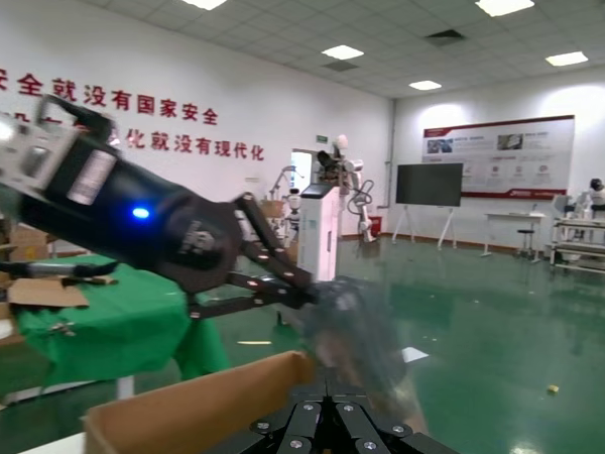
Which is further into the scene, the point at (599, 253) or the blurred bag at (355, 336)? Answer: the point at (599, 253)
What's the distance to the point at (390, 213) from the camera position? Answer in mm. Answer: approximately 7979 millimetres
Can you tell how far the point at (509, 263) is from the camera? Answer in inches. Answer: approximately 233.4 inches
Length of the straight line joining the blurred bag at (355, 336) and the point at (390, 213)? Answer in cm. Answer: approximately 787.8 centimetres
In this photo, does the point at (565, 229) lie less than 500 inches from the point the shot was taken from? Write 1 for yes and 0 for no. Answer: 1
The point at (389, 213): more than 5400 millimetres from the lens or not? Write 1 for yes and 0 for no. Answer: 1
